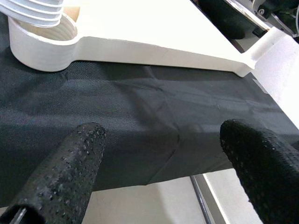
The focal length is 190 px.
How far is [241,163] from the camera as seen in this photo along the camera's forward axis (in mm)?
80

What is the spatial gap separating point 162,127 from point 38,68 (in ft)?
0.400

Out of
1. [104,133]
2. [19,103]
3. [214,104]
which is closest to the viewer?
[104,133]

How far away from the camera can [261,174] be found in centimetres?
6.9

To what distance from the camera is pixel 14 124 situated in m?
0.122

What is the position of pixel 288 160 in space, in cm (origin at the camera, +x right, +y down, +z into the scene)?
(4.5, 1.6, 6.1)

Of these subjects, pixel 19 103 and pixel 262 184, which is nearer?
pixel 262 184

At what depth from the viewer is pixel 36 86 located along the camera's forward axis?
0.147 m

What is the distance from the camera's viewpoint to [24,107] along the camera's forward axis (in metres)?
0.132

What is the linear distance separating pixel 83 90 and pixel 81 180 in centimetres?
11.8

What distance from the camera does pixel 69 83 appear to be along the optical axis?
0.167 metres

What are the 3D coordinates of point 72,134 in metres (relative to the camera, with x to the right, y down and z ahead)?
(-0.033, 0.009, 0.079)

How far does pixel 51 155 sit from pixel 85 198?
0.020m

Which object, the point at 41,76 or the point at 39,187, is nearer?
the point at 39,187

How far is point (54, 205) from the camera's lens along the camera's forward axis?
0.054 meters

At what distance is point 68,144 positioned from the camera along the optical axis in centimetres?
7.1

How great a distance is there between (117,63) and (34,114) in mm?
114

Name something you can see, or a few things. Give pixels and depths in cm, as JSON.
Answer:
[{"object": "socket", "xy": [42, 46], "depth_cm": 14.0}]
